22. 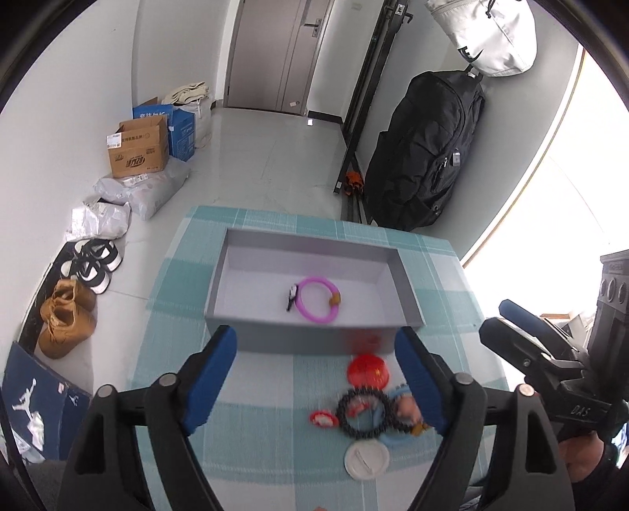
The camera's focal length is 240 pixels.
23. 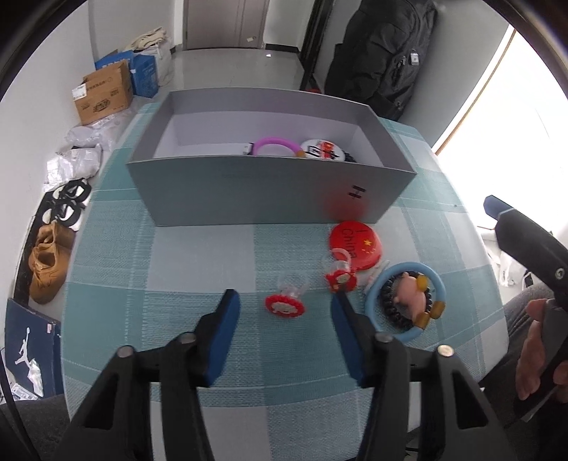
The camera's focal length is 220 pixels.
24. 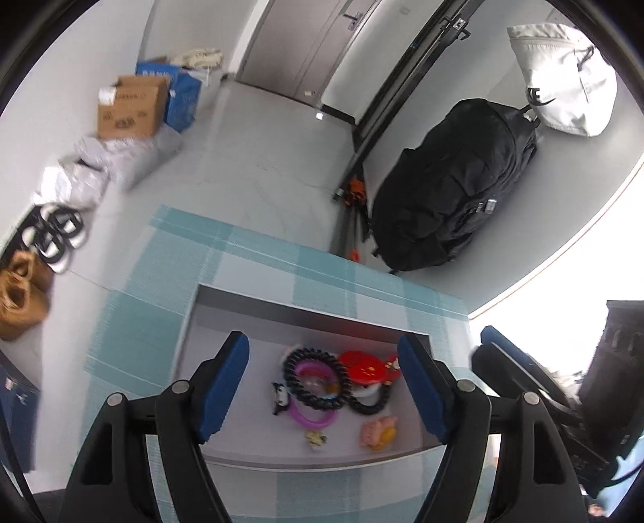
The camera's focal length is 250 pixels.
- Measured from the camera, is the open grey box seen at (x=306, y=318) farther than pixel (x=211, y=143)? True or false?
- false
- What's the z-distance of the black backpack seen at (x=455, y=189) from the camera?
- Its depth is about 38.4 centimetres.
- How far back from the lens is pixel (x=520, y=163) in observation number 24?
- Roughly 31.4 centimetres from the viewpoint.
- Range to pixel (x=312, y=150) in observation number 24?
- I'd say 135.4 centimetres.
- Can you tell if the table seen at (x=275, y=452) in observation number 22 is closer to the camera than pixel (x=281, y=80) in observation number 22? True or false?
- true
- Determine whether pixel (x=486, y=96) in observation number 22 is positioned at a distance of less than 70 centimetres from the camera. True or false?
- true
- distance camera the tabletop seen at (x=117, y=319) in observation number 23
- Estimated at 10.1 centimetres.
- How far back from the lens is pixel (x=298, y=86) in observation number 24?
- About 176.9 centimetres from the camera.
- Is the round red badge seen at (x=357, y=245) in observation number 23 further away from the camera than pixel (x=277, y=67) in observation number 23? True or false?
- false
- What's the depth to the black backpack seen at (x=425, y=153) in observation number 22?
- 43.4 centimetres.
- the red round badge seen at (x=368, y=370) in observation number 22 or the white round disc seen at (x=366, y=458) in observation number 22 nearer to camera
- Going with the white round disc.
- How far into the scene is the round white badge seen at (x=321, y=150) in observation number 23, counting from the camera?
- The camera is 19.3 centimetres from the round white badge seen at (x=321, y=150) in observation number 23.
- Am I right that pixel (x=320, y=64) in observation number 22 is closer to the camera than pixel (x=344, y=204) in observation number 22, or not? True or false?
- false
